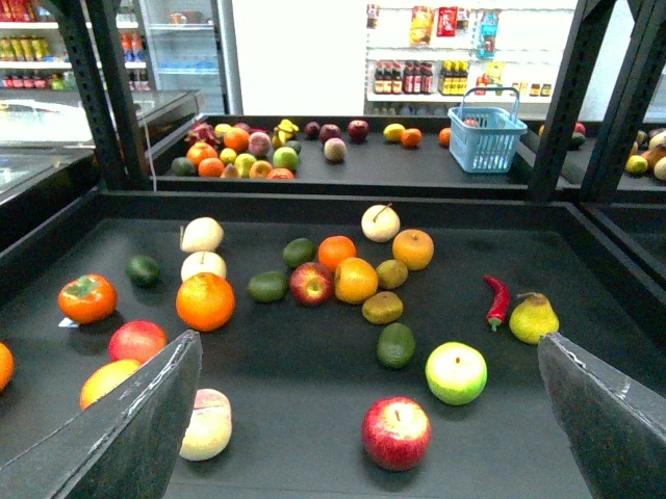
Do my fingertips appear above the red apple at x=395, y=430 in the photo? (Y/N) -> Y.
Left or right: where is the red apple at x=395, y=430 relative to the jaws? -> right
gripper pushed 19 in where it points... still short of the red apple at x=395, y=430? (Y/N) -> N.
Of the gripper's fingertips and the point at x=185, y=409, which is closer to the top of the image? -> The gripper's fingertips.
